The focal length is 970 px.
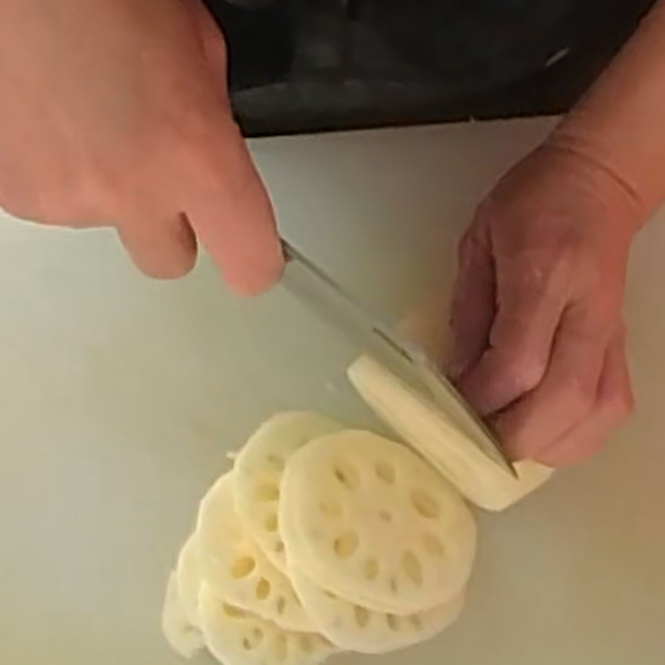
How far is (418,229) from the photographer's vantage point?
0.44 m

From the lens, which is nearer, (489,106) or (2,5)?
(2,5)

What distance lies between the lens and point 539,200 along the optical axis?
0.35 meters

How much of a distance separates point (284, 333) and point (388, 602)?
12.4 centimetres

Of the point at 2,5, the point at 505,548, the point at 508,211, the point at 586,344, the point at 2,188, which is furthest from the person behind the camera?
the point at 505,548

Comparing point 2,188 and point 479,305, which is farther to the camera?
point 479,305

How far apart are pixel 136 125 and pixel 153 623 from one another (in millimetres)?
232

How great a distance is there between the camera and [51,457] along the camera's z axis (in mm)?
419

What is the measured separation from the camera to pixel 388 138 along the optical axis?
1.451 ft

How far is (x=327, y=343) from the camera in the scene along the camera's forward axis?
41.4cm

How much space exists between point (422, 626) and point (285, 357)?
0.13 metres

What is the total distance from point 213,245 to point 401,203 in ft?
0.63

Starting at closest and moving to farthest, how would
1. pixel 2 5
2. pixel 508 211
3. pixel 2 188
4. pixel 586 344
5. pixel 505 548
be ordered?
1. pixel 2 5
2. pixel 2 188
3. pixel 586 344
4. pixel 508 211
5. pixel 505 548

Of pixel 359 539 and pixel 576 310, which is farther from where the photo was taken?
pixel 359 539

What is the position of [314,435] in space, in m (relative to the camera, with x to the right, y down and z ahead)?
(-0.007, 0.041, 0.388)

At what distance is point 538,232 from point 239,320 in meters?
0.15

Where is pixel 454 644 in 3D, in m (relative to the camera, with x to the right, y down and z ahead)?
(0.050, 0.128, 0.391)

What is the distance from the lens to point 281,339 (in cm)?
41.9

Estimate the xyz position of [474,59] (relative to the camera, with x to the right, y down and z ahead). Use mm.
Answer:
(58, -110, 398)

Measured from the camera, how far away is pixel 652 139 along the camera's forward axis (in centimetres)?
35.5

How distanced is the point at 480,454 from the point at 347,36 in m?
0.17

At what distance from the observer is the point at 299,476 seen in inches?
14.51

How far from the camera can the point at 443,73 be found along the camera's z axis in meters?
0.41
